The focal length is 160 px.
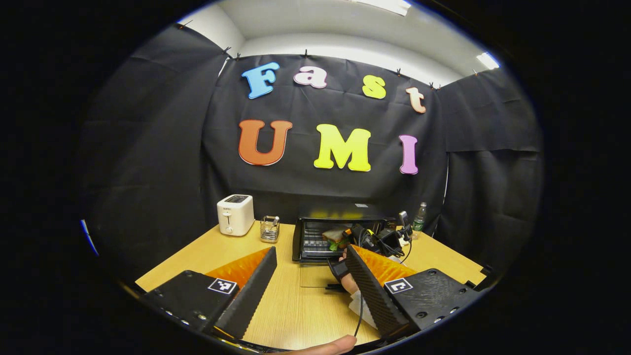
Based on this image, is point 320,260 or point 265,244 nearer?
point 320,260

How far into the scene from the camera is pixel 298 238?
436mm

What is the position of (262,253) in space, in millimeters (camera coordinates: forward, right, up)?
(126, -47, -76)

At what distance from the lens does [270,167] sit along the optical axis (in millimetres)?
824

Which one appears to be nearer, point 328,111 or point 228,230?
point 228,230

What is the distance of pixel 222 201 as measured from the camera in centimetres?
56.6

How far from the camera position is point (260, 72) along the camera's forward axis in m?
0.765

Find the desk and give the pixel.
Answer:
(291, 301)

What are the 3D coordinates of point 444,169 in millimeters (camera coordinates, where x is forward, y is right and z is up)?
(897, 1018, 99)

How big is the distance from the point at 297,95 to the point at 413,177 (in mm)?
935

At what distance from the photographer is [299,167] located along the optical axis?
0.837 metres

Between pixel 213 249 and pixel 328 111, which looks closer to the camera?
pixel 213 249

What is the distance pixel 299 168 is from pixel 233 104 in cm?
61.8

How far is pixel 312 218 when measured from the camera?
43.3 cm

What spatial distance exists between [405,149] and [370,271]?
0.988 meters

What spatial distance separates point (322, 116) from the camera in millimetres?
826

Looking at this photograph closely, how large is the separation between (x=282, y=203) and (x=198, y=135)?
2.197 feet

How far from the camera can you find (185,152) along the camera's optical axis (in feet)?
2.021
